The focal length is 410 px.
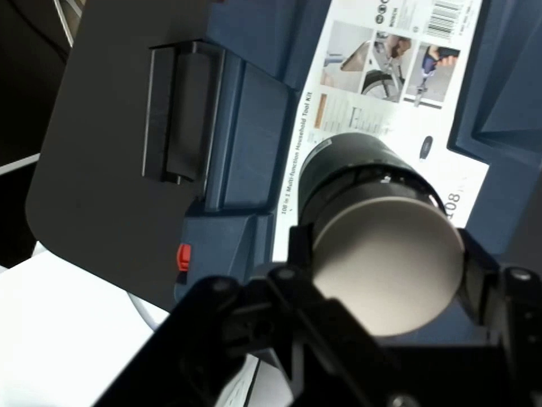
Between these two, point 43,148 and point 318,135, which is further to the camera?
point 43,148

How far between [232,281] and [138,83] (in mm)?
338

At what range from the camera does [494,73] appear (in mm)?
281

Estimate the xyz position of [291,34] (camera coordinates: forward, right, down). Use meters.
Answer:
(0.301, 0.015, -0.122)

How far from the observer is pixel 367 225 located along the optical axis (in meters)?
0.141

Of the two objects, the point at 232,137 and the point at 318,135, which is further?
the point at 232,137

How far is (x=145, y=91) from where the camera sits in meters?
0.406

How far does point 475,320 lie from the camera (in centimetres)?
13.3

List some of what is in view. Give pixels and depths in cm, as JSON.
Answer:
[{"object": "pale round lid", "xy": [389, 271], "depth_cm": 14.3}, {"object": "dark blue tool case", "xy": [257, 135], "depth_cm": 33.8}, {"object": "white printed sheet", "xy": [392, 73], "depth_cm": 29.5}]

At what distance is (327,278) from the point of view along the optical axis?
0.479 ft

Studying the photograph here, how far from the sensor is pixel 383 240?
141 millimetres

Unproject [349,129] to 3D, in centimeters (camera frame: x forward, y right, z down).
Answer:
(31.4, 6.0, -5.6)

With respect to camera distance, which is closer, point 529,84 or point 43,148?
point 529,84

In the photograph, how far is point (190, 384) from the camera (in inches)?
3.39

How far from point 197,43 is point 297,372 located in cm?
29.9

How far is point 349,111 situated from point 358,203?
0.609 feet

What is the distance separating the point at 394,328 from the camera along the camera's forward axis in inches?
5.81

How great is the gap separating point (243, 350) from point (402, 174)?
9.3 cm
